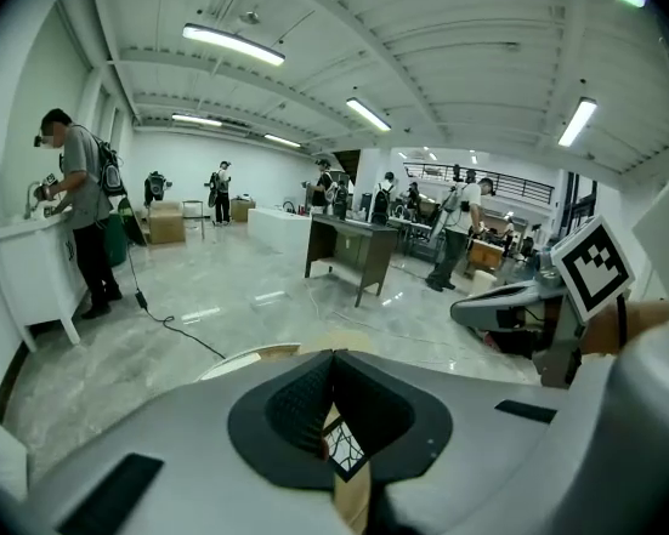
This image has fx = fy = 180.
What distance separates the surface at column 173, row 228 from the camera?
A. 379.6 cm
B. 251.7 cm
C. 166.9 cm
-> B.
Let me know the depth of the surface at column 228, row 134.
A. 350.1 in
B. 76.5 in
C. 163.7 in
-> C.
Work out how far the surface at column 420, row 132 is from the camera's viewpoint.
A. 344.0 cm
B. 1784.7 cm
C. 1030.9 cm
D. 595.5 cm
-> A.
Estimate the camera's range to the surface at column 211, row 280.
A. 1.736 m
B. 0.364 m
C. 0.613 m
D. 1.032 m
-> A.
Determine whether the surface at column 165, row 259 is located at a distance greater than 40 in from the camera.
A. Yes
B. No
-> A.
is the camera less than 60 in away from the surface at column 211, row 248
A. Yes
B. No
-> B.
